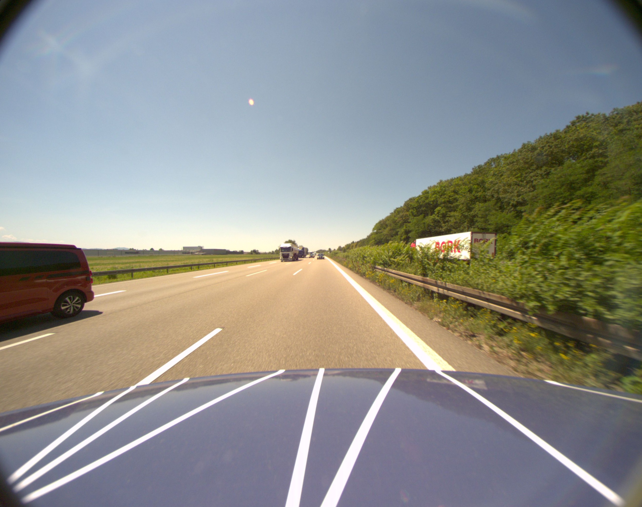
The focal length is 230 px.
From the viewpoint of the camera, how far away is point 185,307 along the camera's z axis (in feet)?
24.6

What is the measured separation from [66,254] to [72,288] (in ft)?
3.07

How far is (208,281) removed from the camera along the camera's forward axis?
14.5 m

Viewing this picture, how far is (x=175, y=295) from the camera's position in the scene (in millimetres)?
9872

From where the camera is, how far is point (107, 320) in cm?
611

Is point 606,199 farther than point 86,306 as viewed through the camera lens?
Yes

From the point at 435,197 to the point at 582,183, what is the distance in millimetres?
35924

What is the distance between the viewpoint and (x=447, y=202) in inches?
2737

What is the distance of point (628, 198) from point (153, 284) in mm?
45824

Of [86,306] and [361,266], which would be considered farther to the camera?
[361,266]

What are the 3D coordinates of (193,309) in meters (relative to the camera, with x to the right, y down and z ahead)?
(-4.08, 1.70, 7.14)

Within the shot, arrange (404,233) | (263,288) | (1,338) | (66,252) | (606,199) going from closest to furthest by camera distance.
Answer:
(1,338) < (66,252) < (263,288) < (606,199) < (404,233)

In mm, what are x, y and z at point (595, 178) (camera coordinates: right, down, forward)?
(38769, -10967, 31969)

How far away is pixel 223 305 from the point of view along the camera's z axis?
297 inches

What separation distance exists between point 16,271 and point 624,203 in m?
43.7

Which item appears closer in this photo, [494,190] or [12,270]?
[12,270]

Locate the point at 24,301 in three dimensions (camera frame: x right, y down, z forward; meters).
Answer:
(-6.74, 1.03, 5.10)

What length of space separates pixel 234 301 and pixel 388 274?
670 cm

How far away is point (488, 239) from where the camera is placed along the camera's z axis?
2075 centimetres

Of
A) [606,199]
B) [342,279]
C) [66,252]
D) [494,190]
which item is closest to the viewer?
[66,252]

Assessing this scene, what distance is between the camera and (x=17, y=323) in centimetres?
494

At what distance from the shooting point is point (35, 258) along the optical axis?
546 centimetres

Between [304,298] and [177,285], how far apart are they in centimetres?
925
